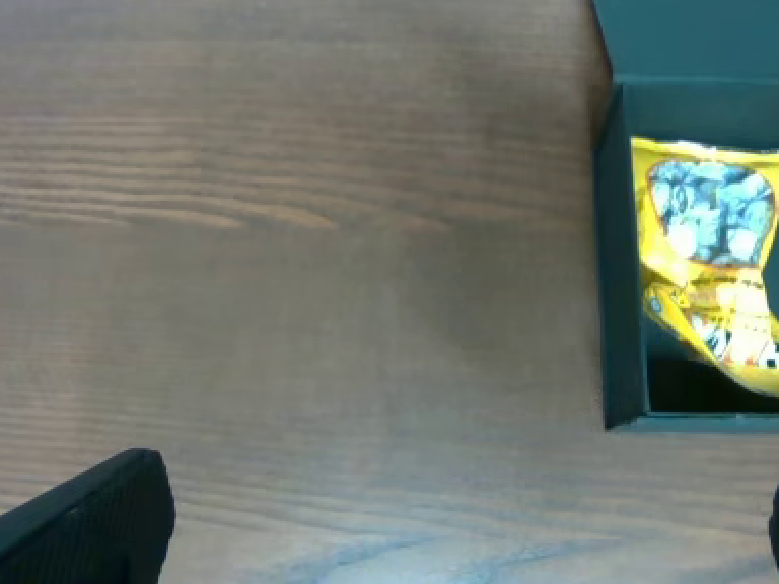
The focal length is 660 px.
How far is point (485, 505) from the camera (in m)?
0.37
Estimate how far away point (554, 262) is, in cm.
41.0
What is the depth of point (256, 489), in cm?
37.2
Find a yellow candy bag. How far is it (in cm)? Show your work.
Location: (706, 187)
Edges: (698, 144), (739, 384)
Apparent size = sqrt((739 - 698)^2 + (384 - 144)^2) = 243 px
True size: about 14.4 cm
Distance = focal length * true size / apparent size = 660 * 14.4 / 243 = 39.1 cm
